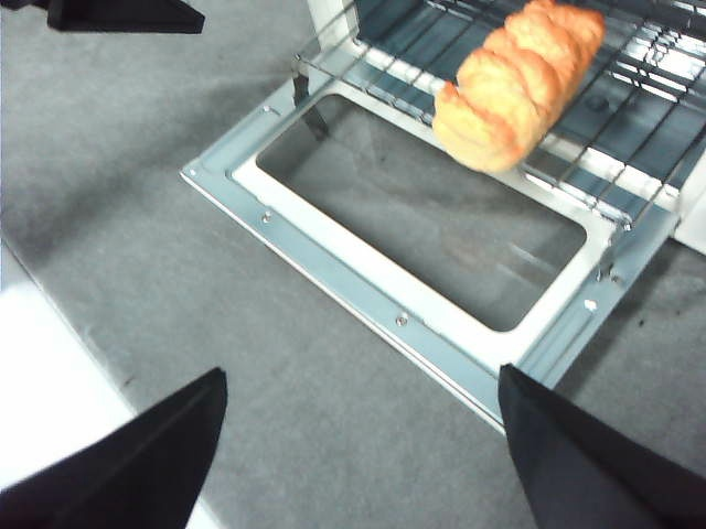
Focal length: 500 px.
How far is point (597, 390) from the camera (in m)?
0.286
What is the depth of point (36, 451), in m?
0.323
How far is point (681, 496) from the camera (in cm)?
6.9
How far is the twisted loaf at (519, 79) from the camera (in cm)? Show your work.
Actual span ≈ 5.6 cm
Edges: (481, 46), (560, 114)
Span in pixels = sqrt((560 - 481)^2 + (114 - 46)^2) = 104 px
Distance = focal length * actual span / span in pixels = 500 * 5.6 / 104 = 26.9 cm
